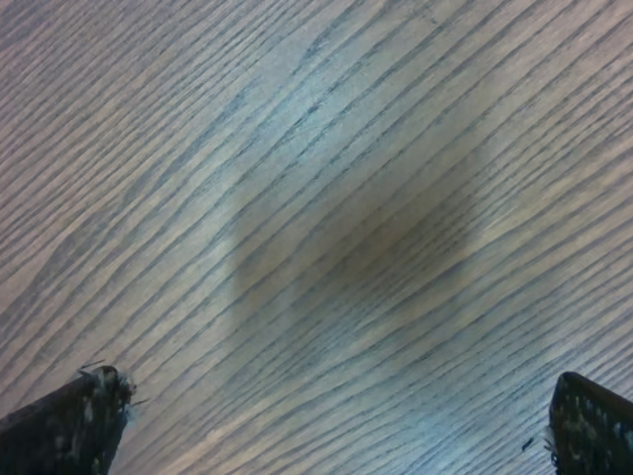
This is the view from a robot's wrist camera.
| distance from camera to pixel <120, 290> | 214 millimetres |
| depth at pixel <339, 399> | 211 millimetres |
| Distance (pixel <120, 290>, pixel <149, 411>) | 63 millimetres |
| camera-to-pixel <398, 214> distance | 196 millimetres |
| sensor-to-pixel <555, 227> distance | 190 millimetres |
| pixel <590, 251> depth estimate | 190 millimetres |
